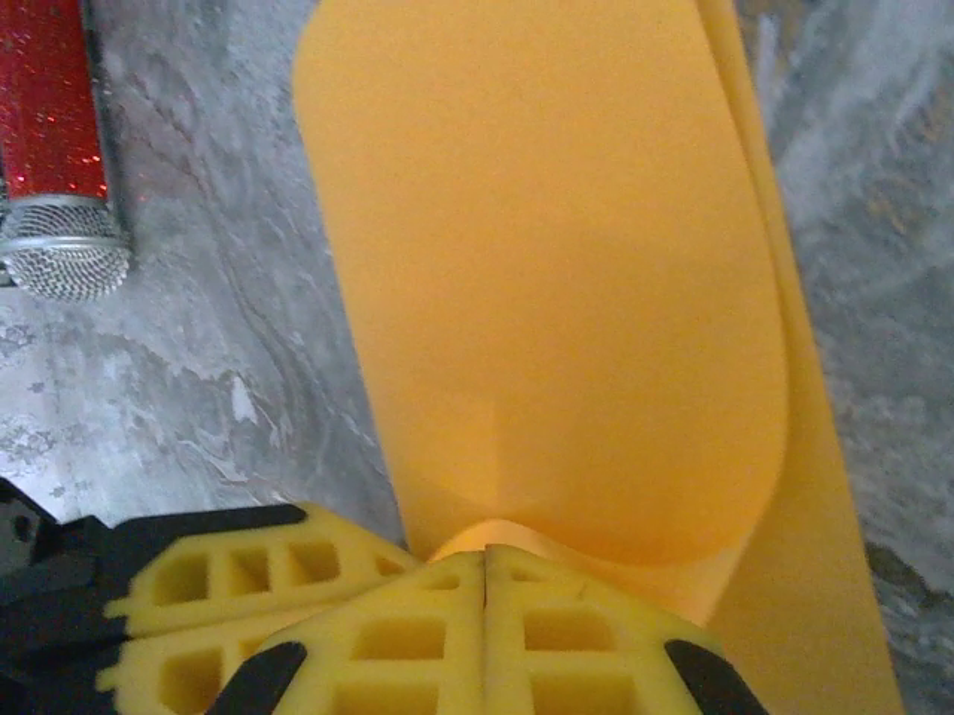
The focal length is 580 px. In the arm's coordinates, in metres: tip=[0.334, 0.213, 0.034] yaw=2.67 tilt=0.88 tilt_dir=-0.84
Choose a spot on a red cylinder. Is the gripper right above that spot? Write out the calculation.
Red cylinder: pixel (48, 112)
Going straight down, the gripper lands at: (561, 540)
Error right in the image ~ -0.266 m
Error up in the image ~ 0.121 m
Image right, in the arm's axes = (cos(yaw), sin(yaw)) = (cos(2.67), sin(2.67)) = (-0.891, 0.454)
Image up, in the arm's axes = (-sin(yaw), cos(yaw)) = (-0.454, -0.891)
Move = error right * image right + error up * image up = -0.266 * (-0.891, 0.454) + 0.121 * (-0.454, -0.891) = (0.182, -0.229) m
Target = tip + move = (0.334, 0.213) + (0.182, -0.229) = (0.516, -0.016) m
Distance to move = sqrt(0.182**2 + (-0.229)**2) = 0.293 m
Lined up (within 0.02 m)? 0.293 >= 0.02, so no
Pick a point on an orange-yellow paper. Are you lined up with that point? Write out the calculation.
Orange-yellow paper: pixel (552, 207)
Going straight down, the gripper lands at: (561, 540)
Error right in the image ~ 0.000 m
Error up in the image ~ 0.059 m
Image right, in the arm's axes = (cos(yaw), sin(yaw)) = (cos(2.67), sin(2.67)) = (-0.891, 0.454)
Image up, in the arm's axes = (-sin(yaw), cos(yaw)) = (-0.454, -0.891)
Move = error right * image right + error up * image up = 0.000 * (-0.891, 0.454) + 0.059 * (-0.454, -0.891) = (-0.027, -0.053) m
Target = tip + move = (0.334, 0.213) + (-0.027, -0.053) = (0.307, 0.160) m
Distance to move = sqrt((-0.027)**2 + (-0.053)**2) = 0.059 m
Lined up (within 0.02 m)? 0.059 >= 0.02, so no
